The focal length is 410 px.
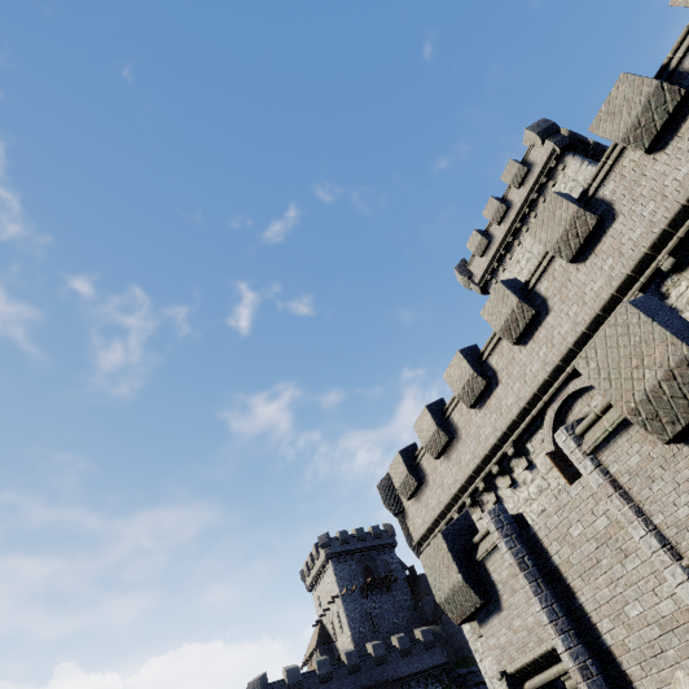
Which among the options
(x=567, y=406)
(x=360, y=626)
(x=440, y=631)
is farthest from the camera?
(x=360, y=626)

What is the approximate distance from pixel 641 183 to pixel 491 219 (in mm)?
19949

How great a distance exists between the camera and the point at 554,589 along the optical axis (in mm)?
7948

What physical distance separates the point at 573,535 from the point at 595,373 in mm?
3571

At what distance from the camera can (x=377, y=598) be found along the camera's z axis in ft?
167

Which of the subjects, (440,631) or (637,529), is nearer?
(637,529)

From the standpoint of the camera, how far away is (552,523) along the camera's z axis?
8.32 metres

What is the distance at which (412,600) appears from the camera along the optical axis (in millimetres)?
51976

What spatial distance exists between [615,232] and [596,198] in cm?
124

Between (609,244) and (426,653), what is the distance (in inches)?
1858

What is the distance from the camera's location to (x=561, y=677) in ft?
24.5

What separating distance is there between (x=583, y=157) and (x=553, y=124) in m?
3.26

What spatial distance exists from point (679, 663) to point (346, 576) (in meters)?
52.7

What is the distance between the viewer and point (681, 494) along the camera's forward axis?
5.91m

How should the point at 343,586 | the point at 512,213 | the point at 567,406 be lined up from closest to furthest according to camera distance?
the point at 567,406
the point at 512,213
the point at 343,586

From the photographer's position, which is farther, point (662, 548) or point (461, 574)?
point (461, 574)

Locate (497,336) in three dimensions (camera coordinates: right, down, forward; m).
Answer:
(5.40, -0.26, 14.18)

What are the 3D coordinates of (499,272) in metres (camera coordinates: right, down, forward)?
(11.26, -5.08, 29.61)

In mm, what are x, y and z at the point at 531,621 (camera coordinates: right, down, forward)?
(3906, 5730, 8057)

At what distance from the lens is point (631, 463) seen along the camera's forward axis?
661 centimetres

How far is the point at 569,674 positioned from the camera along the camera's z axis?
24.0 feet

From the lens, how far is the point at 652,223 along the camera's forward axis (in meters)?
9.95

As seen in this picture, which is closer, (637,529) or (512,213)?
(637,529)
